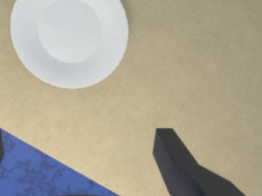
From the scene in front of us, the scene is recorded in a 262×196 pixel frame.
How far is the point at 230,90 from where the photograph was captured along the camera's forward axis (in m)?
0.558

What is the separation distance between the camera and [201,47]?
1.680 ft

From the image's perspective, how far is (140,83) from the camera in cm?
45.2

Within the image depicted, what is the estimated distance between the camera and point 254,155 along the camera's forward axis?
602 mm

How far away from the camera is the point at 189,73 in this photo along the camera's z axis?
504mm

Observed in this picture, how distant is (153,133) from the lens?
0.476 metres

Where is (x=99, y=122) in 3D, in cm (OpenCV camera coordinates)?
(-6.3, 4.4, 42.0)

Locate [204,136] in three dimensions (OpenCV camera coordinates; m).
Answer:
(0.144, 0.075, 0.534)

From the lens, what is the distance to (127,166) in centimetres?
45.5

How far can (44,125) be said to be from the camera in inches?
14.74
